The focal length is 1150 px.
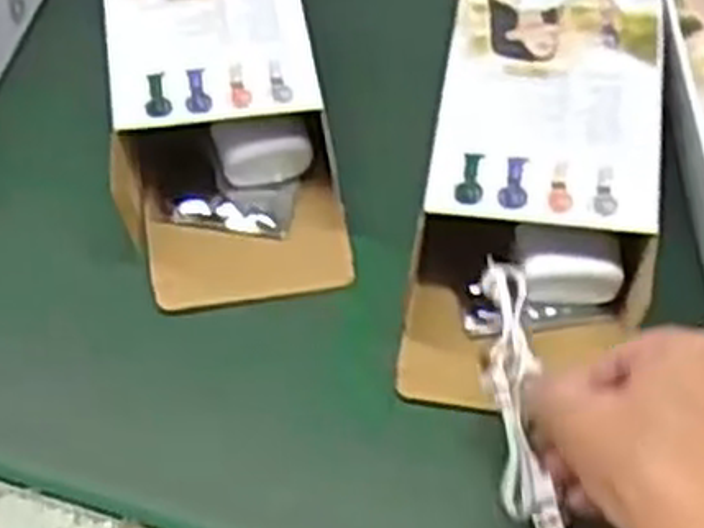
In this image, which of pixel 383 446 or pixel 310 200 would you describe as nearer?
pixel 383 446

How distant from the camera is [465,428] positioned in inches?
18.85

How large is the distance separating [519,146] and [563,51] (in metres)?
0.06

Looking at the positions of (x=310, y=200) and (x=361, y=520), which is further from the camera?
(x=310, y=200)

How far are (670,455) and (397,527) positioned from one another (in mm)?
133

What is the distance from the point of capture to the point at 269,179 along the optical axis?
0.56 metres

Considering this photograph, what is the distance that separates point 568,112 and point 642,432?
0.20 m

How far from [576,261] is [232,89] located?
0.18 metres

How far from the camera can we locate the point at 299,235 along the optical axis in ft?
1.82

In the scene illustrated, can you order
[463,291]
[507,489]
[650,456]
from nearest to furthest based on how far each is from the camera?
[650,456] < [507,489] < [463,291]

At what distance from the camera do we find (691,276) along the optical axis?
20.52 inches

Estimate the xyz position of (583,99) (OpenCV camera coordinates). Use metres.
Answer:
(0.103, -0.073, 0.530)

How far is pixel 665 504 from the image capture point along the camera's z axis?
13.91 inches

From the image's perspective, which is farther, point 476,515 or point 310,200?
point 310,200

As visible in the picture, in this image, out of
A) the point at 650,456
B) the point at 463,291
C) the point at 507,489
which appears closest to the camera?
the point at 650,456

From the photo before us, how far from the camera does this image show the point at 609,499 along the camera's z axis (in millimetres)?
369

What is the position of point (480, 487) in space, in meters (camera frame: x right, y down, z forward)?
(0.051, 0.090, 0.460)

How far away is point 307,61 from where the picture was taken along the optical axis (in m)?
0.56

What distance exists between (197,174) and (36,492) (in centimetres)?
18.1

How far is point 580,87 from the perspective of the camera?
53.5 cm

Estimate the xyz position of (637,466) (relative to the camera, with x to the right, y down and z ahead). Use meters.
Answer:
(0.089, 0.064, 0.363)

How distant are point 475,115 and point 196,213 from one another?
0.466 feet

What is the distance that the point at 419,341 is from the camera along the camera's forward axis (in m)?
0.51
